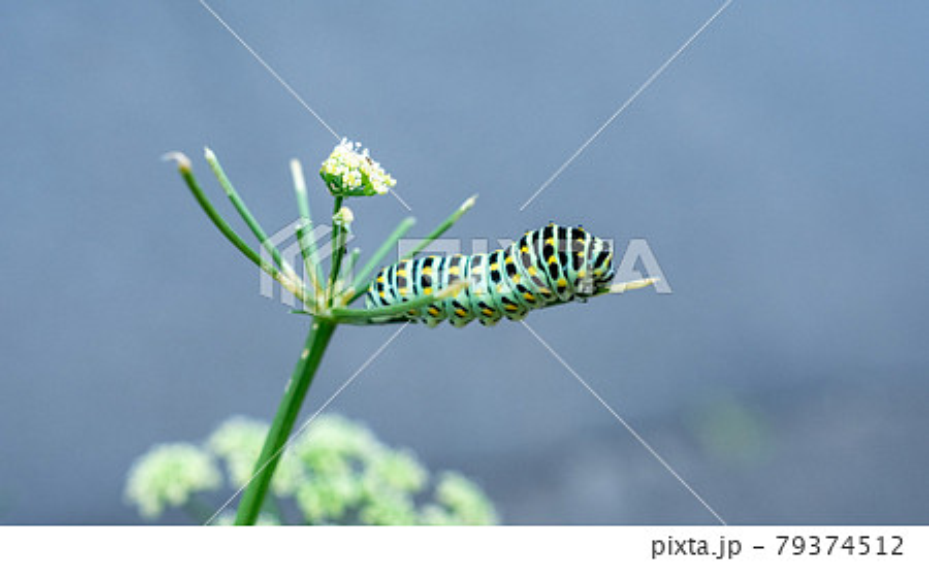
The white flower cluster @ (354, 172) or the flower umbel @ (170, 477), which one's closer?

white flower cluster

Looking at this picture, how long is the flower umbel @ (170, 477)? [centimetres]

1.8

Between the white flower cluster @ (354, 172) and the flower umbel @ (170, 477), what's the distance? [centimetres]

8.8

